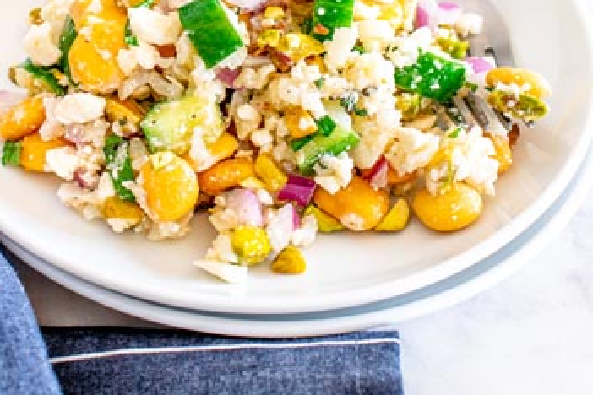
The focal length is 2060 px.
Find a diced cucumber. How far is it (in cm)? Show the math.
Location: (181, 124)
Edges: (142, 132), (220, 115)
Span in the image = √((220 - 142)² + (132 - 115)²) = 80 px
True span ≈ 2.4 cm
Distance = focal length · true span / span in the image = 2060 · 2.4 / 80 = 61.8 cm
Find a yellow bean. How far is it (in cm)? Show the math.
Location: (448, 206)
Edges: (413, 210), (482, 205)
Span in the image = √((482 - 413)² + (210 - 205)²) = 69 px
True span ≈ 2.1 cm
Distance = focal length · true span / span in the image = 2060 · 2.1 / 69 = 62.7 cm
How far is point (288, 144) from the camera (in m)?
0.616
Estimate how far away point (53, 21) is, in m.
0.647
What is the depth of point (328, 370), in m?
0.584
